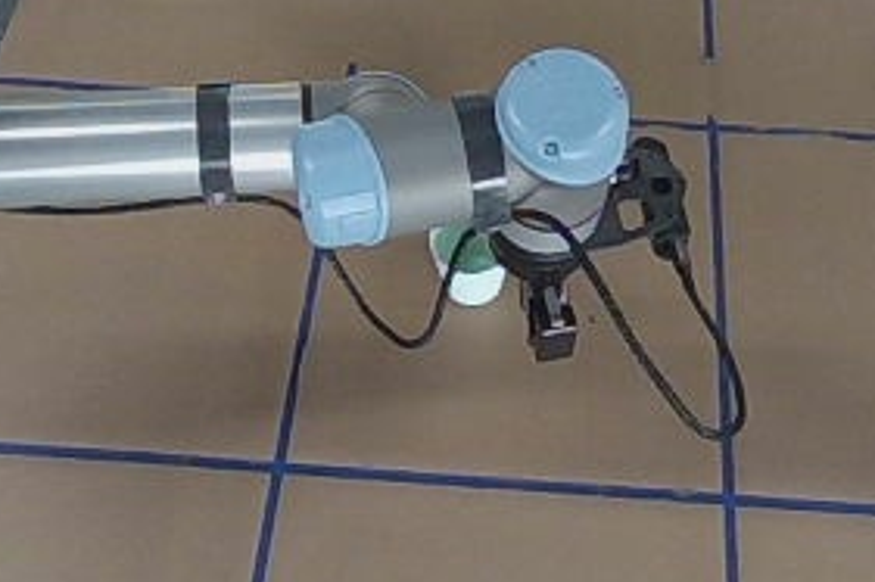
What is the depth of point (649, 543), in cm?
98.4
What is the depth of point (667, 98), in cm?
126.1
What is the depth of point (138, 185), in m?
0.753
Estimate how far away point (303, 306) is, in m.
1.117
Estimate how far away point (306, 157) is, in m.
0.647
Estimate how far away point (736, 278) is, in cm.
113.6
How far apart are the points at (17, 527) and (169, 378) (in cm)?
17.6
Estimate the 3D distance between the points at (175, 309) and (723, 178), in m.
0.569
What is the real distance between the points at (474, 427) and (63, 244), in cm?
45.6
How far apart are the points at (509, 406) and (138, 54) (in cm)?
59.2
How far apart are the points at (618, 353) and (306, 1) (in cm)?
56.0
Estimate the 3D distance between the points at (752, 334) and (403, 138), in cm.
56.7
